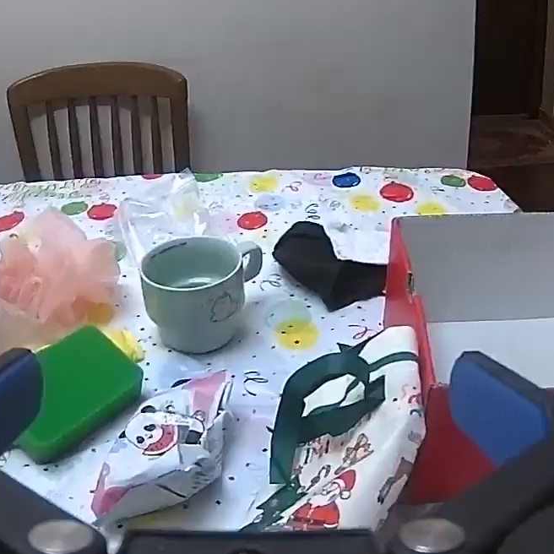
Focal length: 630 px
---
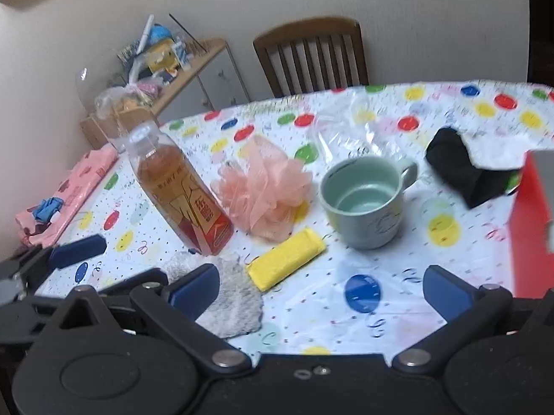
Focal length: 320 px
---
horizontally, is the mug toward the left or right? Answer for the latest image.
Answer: right
